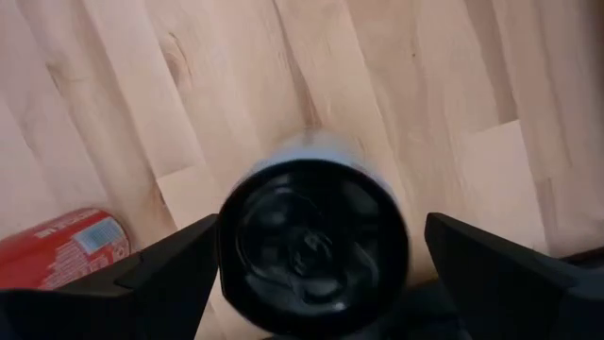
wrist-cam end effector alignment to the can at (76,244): Left 16.3 centimeters / down 6.3 centimeters
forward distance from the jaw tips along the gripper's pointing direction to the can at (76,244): 7.8 centimeters
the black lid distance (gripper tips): 2.5 centimeters
